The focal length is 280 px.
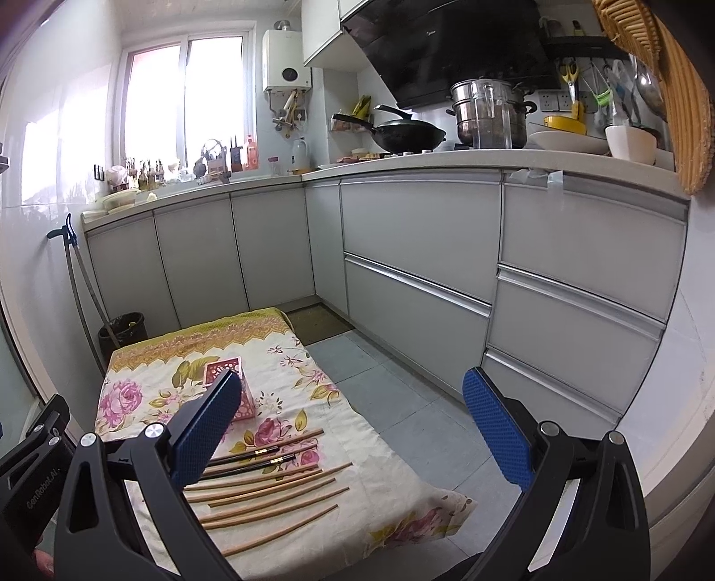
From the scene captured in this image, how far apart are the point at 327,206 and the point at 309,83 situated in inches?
45.14

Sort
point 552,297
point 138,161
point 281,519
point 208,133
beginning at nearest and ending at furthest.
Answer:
point 281,519 < point 552,297 < point 138,161 < point 208,133

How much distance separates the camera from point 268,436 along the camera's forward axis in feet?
1.41

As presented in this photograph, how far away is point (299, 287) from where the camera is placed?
5.190ft

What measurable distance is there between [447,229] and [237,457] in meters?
0.70

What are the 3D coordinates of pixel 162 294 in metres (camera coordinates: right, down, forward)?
(-0.956, -0.006, 1.151)

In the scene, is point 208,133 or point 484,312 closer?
point 484,312

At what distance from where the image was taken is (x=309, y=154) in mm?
1774

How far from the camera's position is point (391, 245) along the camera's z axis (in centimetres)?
91.4

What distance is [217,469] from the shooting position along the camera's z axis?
35.3 centimetres

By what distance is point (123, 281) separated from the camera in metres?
1.01

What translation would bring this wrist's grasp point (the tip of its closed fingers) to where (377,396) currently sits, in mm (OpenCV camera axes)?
(89, 325, 813)

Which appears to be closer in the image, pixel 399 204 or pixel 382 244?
pixel 399 204

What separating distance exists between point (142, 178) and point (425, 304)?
186.9 centimetres

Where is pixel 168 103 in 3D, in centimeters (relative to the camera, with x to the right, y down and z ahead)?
(-134.2, -139.4, 129.1)

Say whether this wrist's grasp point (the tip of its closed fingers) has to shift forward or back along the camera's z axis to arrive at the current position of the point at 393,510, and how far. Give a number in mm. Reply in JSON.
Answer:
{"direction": "forward", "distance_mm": 160}

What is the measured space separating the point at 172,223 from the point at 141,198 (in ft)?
1.52

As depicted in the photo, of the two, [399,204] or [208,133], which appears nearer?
[399,204]

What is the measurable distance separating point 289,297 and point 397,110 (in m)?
1.14

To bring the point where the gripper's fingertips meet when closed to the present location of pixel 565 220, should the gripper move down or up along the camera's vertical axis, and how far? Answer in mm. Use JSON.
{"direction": "up", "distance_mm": 182}

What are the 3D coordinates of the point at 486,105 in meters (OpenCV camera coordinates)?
(0.354, -0.501, 0.535)

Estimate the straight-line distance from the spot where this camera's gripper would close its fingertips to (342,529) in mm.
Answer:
303

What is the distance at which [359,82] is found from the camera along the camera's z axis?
152.4cm

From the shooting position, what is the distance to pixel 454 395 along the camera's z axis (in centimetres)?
82.8

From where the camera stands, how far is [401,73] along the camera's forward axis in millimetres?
1042

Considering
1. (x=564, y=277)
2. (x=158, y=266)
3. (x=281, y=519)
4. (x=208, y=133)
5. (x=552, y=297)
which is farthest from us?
(x=208, y=133)

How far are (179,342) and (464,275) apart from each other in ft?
2.78
